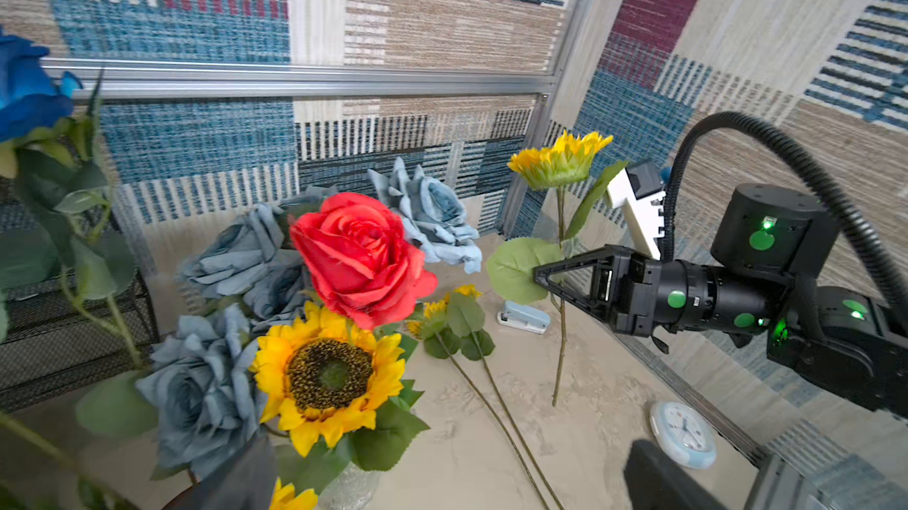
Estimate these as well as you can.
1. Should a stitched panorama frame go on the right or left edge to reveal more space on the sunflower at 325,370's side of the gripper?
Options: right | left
left
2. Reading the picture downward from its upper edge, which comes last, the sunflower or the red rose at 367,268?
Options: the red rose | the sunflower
the sunflower
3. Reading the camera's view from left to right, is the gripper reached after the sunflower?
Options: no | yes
yes
